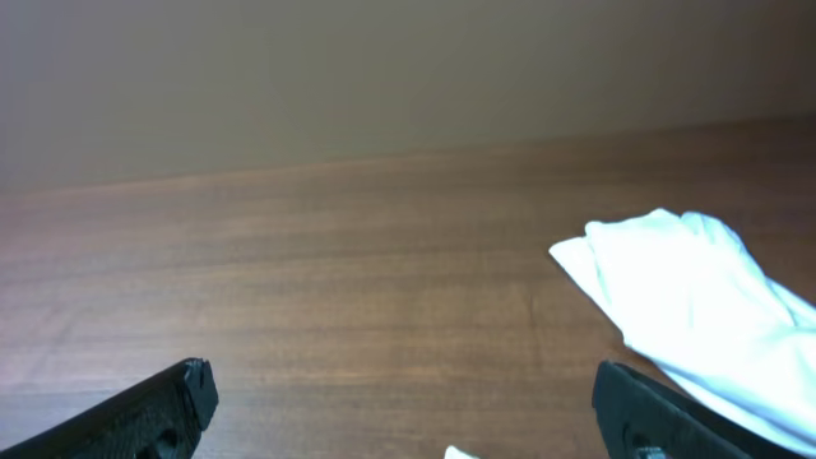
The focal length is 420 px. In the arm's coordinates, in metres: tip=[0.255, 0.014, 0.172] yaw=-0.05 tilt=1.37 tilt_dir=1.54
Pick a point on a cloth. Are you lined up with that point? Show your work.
Cloth: pixel (664, 268)
Going straight down, the gripper lands: below the picture
Offset right in the picture ≈ 0.208 m
Offset up in the picture ≈ 0.215 m
Picture right, in the arm's axes = (cos(yaw), sin(yaw)) = (cos(-0.05), sin(-0.05)) = (0.999, -0.050)
Picture up, in the arm's axes = (-sin(yaw), cos(yaw)) = (0.050, 0.999)
Move = offset right · picture right + offset up · picture up = 0.208 · (0.999, -0.050) + 0.215 · (0.050, 0.999) = (0.219, 0.204) m
New position = tip + move = (0.255, 0.014) + (0.219, 0.204) = (0.474, 0.218) m
Length of the move = √(0.219² + 0.204²) = 0.299 m
Lined up (within 0.02 m)? 0.299 ≥ 0.02, so no
